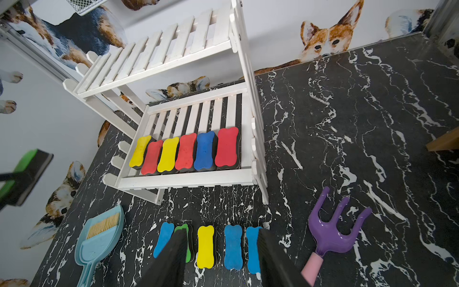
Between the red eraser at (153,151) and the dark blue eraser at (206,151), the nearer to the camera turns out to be the dark blue eraser.
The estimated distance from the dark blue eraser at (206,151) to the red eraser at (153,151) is 12.1 centimetres.
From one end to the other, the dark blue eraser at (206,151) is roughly 6.8 centimetres.
